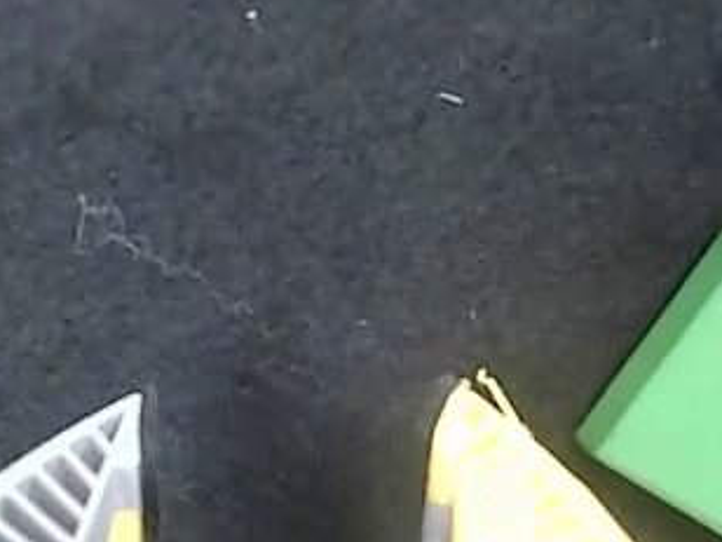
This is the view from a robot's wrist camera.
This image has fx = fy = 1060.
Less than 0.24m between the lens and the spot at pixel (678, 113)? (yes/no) Yes.
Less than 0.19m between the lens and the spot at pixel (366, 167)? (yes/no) Yes.
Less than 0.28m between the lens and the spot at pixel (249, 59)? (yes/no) Yes.
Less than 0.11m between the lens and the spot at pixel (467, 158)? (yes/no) No.
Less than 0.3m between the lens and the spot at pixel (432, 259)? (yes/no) Yes.
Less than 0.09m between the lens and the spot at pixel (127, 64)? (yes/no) No.
